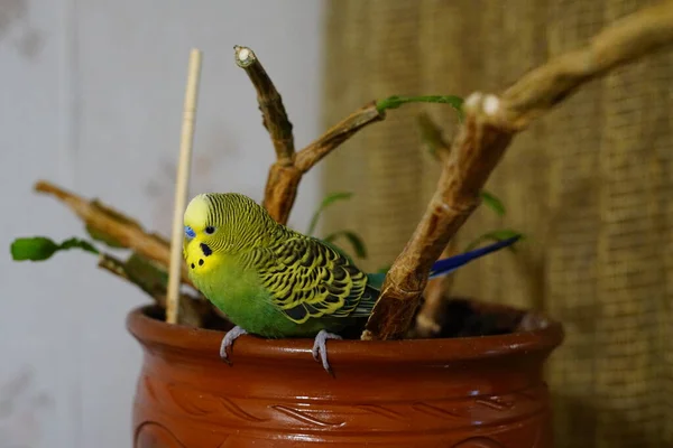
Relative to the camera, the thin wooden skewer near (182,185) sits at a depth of 569mm.
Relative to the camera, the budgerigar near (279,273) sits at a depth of 486mm.
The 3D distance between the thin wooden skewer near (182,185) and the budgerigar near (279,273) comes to 111mm.
